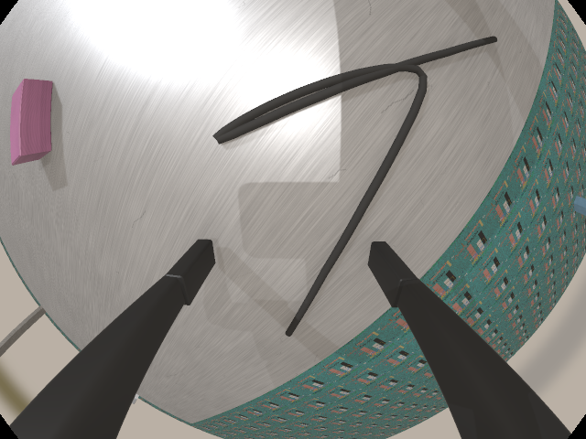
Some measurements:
The camera is separated from the surface at (x=112, y=138) by 3.9 inches.
The depth of the surface at (x=405, y=18) is 2.8 inches.
Measured from the camera, the surface at (x=135, y=235) is 4.6 inches away.
The distance between the camera and the surface at (x=324, y=139) comes out to 3.8 inches.
The depth of the surface at (x=103, y=288) is 5.4 inches.
The estimated depth of the surface at (x=81, y=285) from the camera is 5.5 inches.
The surface at (x=380, y=403) is at a depth of 68.9 inches.
The surface at (x=405, y=18) lies at a distance from the surface at (x=112, y=138) of about 7.4 inches.
